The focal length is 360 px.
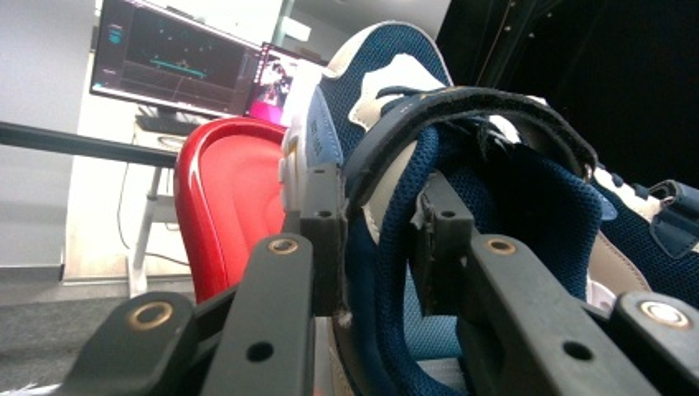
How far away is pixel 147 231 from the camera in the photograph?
1.601m

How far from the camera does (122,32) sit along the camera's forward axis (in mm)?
1216

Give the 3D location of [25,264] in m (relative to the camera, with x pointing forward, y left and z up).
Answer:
(1.350, 1.231, -0.254)

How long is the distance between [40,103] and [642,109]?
193.5 centimetres

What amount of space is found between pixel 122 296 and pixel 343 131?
1.715 m

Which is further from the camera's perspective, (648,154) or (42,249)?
(42,249)

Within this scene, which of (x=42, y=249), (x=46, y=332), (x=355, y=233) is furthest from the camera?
(x=42, y=249)

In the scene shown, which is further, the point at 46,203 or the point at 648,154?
the point at 46,203

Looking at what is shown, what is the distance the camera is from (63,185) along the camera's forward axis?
1.305m

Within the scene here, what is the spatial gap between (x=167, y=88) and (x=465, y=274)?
1.580 m

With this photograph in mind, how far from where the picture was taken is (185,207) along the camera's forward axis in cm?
21.3

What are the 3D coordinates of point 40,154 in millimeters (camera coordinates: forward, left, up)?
(1224, 1066, 151)

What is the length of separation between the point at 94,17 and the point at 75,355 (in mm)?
1129

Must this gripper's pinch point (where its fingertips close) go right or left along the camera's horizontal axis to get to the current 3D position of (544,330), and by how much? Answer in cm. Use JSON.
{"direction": "right", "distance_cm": 2.5}

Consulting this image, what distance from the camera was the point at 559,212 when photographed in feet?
0.390

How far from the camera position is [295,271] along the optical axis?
0.069 m

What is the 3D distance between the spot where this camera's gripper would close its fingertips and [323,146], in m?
0.039

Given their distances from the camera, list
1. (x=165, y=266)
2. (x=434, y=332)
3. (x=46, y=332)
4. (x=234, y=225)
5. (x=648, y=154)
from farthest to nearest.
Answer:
(x=165, y=266), (x=46, y=332), (x=648, y=154), (x=234, y=225), (x=434, y=332)

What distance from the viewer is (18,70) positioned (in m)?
1.113

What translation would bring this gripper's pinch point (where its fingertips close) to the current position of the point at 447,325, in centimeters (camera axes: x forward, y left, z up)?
(2.6, -3.2, -5.2)

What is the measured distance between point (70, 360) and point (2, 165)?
2.247 ft

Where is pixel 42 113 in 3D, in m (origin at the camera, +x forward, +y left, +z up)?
(1.189, 1.029, 0.285)

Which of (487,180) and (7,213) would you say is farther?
(7,213)

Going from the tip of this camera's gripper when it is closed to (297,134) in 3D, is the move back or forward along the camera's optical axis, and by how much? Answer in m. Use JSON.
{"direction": "forward", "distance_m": 0.060}

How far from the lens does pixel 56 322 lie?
1281mm

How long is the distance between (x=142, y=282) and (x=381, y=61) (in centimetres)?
174.3

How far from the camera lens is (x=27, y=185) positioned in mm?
1242
